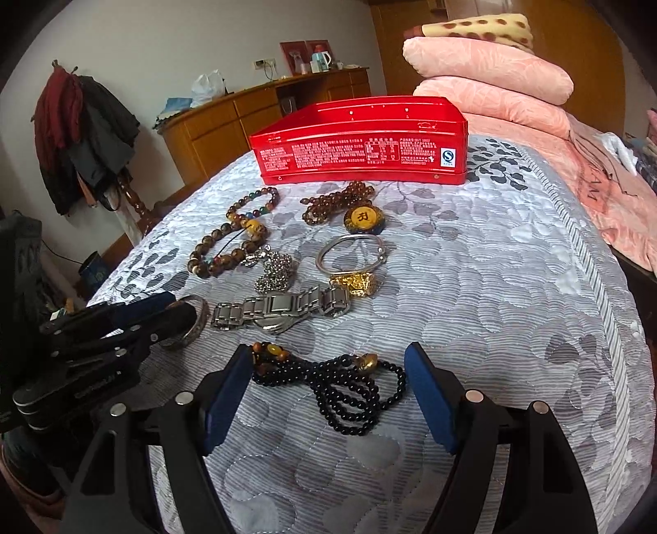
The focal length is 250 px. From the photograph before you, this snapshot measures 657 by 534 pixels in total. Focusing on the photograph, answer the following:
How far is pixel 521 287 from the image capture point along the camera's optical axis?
5.11 inches

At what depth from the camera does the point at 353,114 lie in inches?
15.44

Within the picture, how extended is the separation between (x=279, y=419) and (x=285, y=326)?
0.055 meters

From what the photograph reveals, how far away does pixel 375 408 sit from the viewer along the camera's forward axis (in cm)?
10.3

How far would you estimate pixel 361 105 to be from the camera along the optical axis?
0.375 meters

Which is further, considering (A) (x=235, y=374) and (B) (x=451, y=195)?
(B) (x=451, y=195)

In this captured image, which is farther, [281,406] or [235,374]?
[281,406]

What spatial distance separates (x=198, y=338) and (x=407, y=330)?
13.4 cm

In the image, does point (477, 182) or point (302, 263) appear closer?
point (302, 263)

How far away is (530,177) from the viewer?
0.220m

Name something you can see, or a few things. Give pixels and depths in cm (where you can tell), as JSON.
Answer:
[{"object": "coat rack", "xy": [82, 136]}, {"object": "steel watch", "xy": [283, 310], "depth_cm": 14.7}, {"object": "black bead necklace", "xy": [349, 390]}]

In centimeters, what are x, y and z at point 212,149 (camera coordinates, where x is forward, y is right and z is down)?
(135.4, -74.9, -84.7)

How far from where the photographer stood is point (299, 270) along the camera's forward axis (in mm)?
181

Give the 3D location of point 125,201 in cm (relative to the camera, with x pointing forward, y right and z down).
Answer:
(115.3, -128.2, -49.7)

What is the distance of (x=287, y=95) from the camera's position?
167.2 centimetres

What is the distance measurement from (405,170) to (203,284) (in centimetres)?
22.0

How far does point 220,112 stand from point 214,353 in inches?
67.52

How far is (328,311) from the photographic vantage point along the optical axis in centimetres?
14.4
